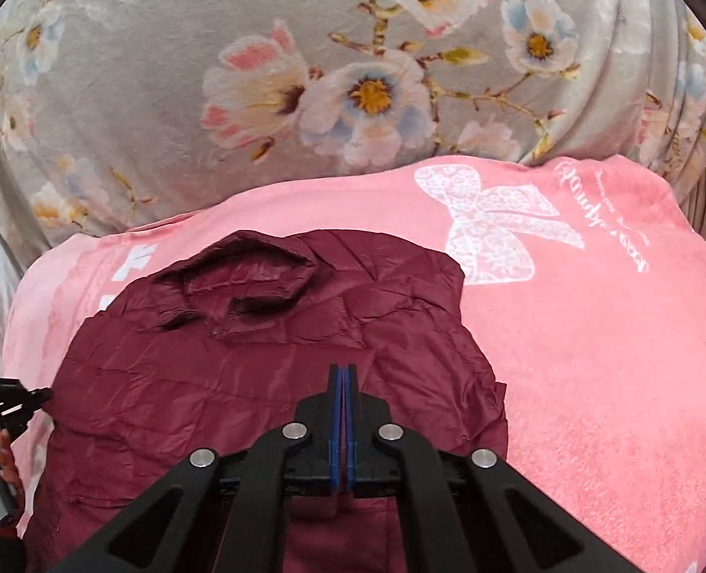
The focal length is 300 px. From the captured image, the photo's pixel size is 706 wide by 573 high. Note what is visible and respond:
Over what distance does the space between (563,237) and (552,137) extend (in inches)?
9.60

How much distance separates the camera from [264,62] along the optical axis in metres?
0.318

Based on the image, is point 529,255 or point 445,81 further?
point 445,81

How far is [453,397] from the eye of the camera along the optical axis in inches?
7.65

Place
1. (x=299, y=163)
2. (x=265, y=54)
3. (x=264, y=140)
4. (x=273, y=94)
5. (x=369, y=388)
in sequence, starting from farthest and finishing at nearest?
(x=299, y=163) > (x=264, y=140) > (x=273, y=94) > (x=265, y=54) > (x=369, y=388)

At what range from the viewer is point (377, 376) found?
221 mm

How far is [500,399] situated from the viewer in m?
0.184

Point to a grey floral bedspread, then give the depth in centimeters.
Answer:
[296, 76], 34.7 centimeters

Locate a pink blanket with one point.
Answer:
(612, 343)

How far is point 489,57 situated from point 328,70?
0.252m

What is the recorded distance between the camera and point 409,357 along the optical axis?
0.219 m

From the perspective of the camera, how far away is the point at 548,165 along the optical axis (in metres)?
0.443

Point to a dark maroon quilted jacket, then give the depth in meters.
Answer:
[257, 358], 0.270 meters

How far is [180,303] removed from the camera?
34.1cm

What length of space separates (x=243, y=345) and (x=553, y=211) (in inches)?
18.75

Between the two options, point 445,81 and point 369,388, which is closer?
point 369,388

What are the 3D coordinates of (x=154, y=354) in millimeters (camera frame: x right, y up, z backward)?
(-237, -81, -294)

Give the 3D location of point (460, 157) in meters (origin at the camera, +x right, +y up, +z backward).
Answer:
(0.193, 0.231, -0.475)

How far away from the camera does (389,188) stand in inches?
18.31

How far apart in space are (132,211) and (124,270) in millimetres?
137
